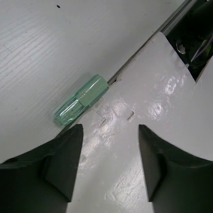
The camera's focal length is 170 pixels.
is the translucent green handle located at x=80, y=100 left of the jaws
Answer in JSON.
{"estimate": true}
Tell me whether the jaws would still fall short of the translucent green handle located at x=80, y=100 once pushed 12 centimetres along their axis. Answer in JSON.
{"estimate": false}
